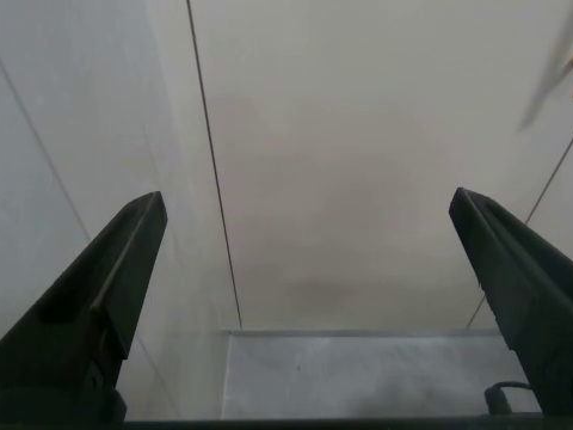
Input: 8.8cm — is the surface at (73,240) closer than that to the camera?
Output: no
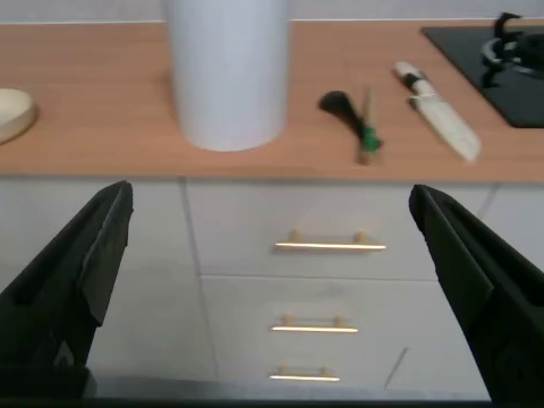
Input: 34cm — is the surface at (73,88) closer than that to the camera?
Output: no
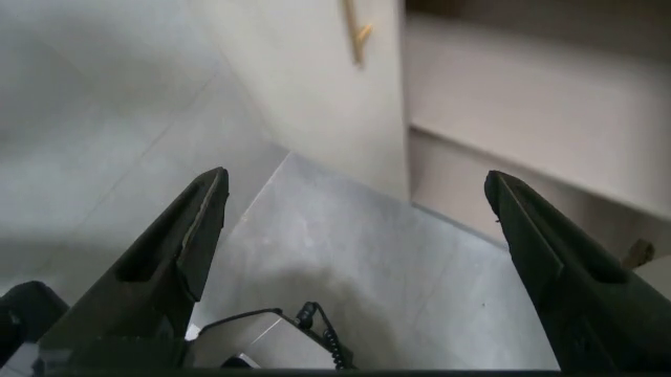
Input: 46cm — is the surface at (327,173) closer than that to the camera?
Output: no
